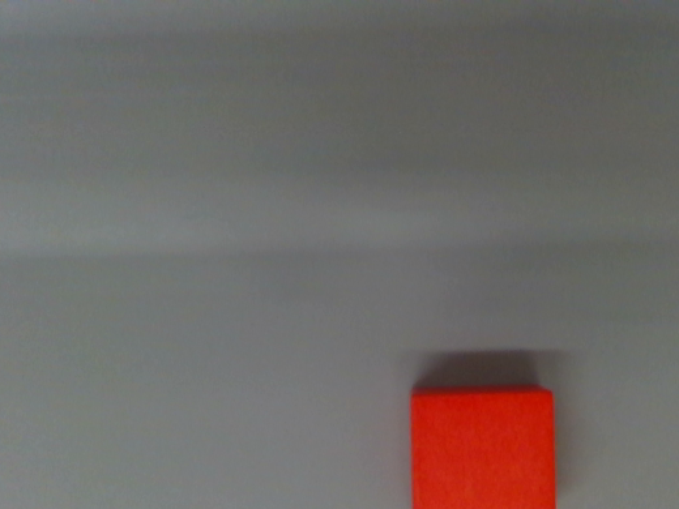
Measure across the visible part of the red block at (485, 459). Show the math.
Actual span ≈ 4.4 cm
Endpoints: (413, 461), (554, 458)
Span in the image = √((554 − 413)² + (461 − 458)²) = 141 px
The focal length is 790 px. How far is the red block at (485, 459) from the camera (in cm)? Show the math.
Distance from the camera = focal length × actual span / span in the image = 790 × 4.4 / 141 = 24.7 cm
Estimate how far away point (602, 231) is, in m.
0.269
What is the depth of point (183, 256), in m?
0.267
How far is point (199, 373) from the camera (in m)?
0.268
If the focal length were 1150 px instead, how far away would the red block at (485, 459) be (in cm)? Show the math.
Distance from the camera = focal length × actual span / span in the image = 1150 × 4.4 / 141 = 35.9 cm
